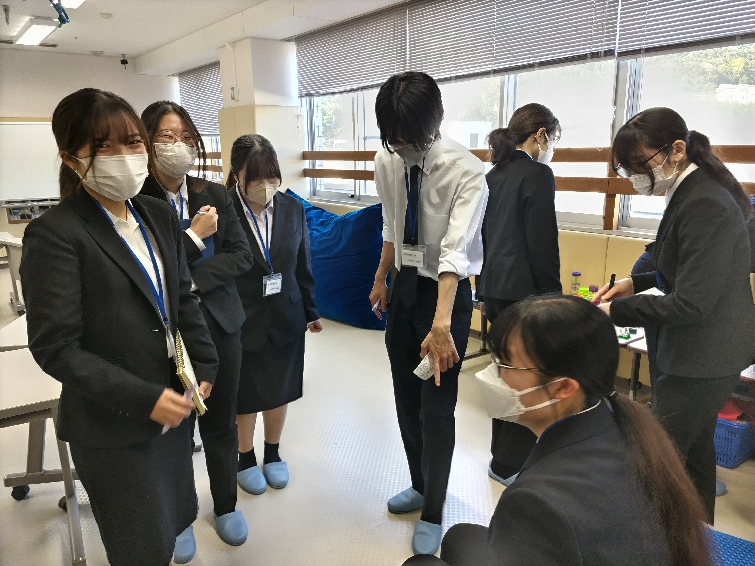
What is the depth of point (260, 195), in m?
2.049
